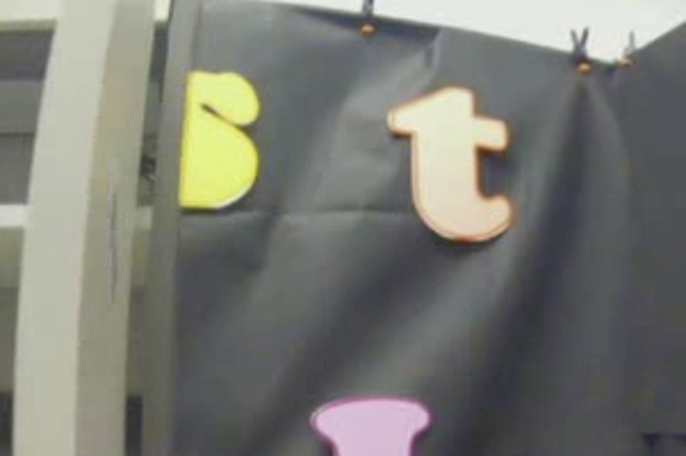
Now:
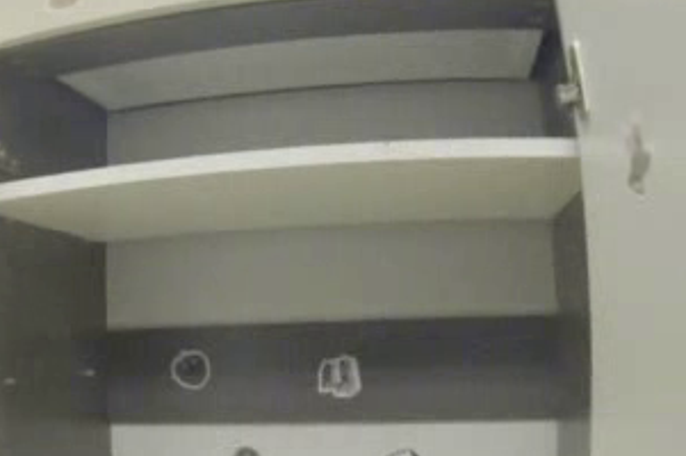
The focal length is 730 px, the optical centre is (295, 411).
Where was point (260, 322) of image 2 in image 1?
out of view
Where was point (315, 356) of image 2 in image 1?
out of view
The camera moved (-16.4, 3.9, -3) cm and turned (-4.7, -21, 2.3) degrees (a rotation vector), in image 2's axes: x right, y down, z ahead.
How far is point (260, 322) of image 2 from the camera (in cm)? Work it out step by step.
Same point in image 1: out of view, so can't triangulate
Depth ≈ 84.8 cm
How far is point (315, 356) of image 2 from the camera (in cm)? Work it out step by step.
Same point in image 1: out of view, so can't triangulate
Depth ≈ 84.4 cm
